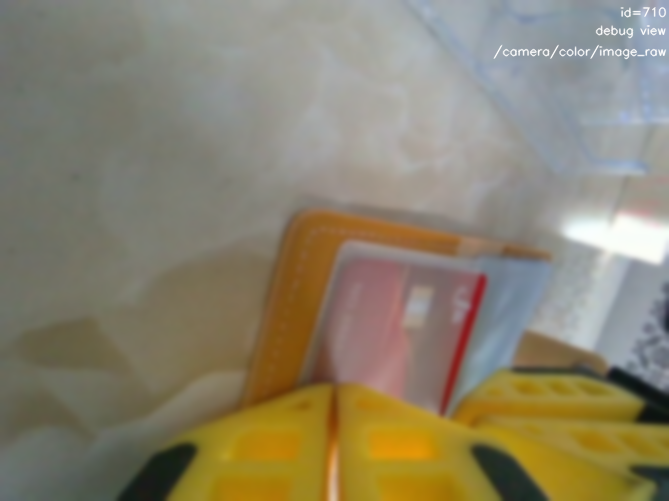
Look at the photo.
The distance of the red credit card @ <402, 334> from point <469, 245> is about 1.4 in.
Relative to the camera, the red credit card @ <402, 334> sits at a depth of 4.1 in.
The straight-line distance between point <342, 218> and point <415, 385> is 2.4 in.
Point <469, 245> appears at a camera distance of 4.6 in.
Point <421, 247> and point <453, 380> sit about 2.2 in from each other.
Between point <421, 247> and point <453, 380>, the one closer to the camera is point <421, 247>.
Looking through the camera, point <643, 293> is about 21.5 in away.
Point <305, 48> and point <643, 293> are 25.6 in apart.
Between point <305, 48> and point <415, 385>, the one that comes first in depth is point <305, 48>.
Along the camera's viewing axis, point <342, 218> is 3.1 in out.
